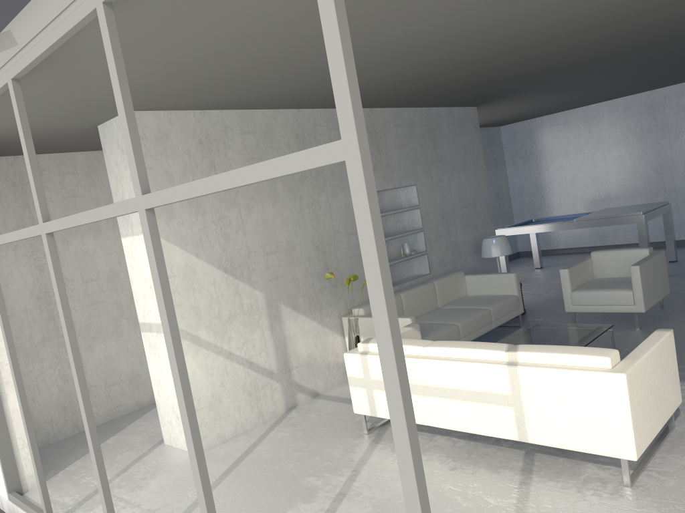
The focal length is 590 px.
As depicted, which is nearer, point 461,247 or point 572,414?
point 572,414

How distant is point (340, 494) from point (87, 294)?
10.8 feet

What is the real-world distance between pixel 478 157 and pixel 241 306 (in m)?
3.99

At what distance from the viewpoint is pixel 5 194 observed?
5014 millimetres

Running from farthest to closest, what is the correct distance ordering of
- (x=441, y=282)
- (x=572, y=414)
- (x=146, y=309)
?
(x=441, y=282) → (x=146, y=309) → (x=572, y=414)

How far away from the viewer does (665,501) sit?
275cm

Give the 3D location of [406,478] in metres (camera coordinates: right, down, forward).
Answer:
(0.16, 0.54, 1.44)

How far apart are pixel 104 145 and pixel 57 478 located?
2477mm

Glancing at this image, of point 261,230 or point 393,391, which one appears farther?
point 261,230

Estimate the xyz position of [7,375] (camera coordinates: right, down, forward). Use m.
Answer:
(-2.34, 0.83, 4.14)

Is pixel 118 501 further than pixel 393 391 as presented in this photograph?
Yes

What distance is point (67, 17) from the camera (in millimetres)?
2190

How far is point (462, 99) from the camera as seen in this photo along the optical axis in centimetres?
652

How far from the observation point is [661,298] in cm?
576

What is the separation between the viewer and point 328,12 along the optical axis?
1.33 meters

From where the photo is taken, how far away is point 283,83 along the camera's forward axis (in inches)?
162

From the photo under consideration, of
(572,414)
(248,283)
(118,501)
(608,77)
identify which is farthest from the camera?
(608,77)

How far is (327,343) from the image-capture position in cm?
532

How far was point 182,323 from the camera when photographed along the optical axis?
430cm

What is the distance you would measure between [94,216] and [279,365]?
9.23 feet

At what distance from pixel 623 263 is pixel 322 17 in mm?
5526

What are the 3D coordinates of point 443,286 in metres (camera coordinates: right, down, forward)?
(1.06, 0.31, 6.23)

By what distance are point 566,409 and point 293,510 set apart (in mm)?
1565
